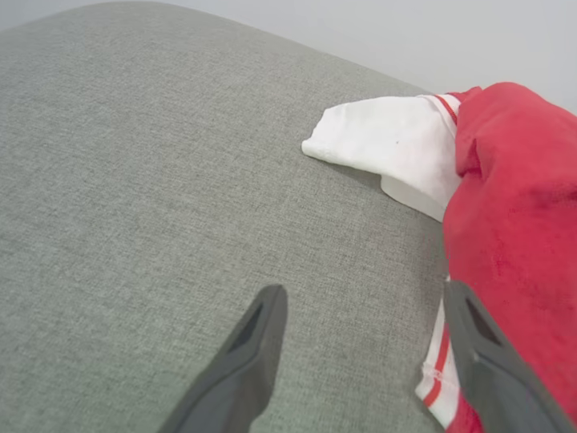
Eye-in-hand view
Q1. Camera-to-point at (533, 147) range in centimeters?
A1. 13.6 centimeters

Q2. Distance of the point at (336, 427) from the lens in centimeters?
A2. 14.0 centimeters

Q3. Of the point at (553, 197) and the point at (224, 370), which one is farther from the camera?
A3. the point at (553, 197)

Q4. Checking: how far is the point at (272, 44) from my camera right now in centimeters?
A4. 37.8 centimeters

Q5. Tell me: the point at (382, 118) or the point at (44, 66), which is nearer the camera?
A5. the point at (382, 118)

Q6. How far is it from the point at (533, 147) over to the point at (224, 370) in centimeters?
A6. 13.2 centimeters

Q7. Estimate the real-world distance between the point at (336, 427) and the point at (553, 197). [centimeters]
A7. 11.3 centimeters

